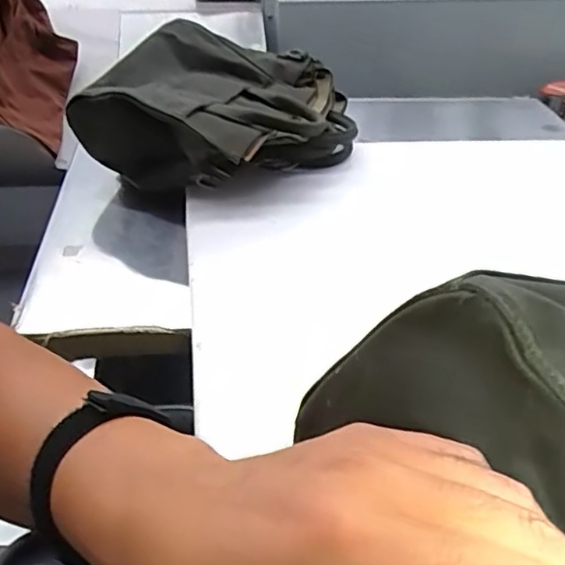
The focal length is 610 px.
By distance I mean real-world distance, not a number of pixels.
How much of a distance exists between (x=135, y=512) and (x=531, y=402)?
0.14 meters

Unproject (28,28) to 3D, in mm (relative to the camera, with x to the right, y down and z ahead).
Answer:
(-404, -404, 941)

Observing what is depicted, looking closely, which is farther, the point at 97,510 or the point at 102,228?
the point at 102,228

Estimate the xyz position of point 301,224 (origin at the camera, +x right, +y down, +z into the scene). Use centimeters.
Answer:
(1.9, -5.8, 61.7)

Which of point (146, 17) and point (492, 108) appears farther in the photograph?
point (146, 17)

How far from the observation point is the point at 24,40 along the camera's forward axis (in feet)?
3.06

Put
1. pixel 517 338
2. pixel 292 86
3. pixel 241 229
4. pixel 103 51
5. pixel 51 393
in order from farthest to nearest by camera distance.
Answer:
1. pixel 103 51
2. pixel 292 86
3. pixel 241 229
4. pixel 51 393
5. pixel 517 338

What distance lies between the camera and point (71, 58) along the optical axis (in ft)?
3.24

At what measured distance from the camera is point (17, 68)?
0.93 meters

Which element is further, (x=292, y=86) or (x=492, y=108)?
(x=492, y=108)

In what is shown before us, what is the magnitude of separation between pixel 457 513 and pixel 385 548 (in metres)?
0.02

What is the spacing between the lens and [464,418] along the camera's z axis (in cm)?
23.5

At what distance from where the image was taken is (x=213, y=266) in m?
0.61

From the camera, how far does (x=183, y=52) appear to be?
0.71 metres

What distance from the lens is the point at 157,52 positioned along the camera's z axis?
696 millimetres

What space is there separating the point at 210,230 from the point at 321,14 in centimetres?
69.9

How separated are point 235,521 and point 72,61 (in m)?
0.97

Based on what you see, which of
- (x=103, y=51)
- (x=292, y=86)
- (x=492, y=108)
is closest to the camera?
(x=292, y=86)

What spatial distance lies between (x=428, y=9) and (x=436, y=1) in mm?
21

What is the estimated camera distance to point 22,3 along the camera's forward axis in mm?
927

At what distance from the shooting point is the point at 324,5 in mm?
1104

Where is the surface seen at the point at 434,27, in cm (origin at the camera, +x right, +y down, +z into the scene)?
(28.0, -47.0, 112.1)

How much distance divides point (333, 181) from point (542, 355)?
1.523 ft
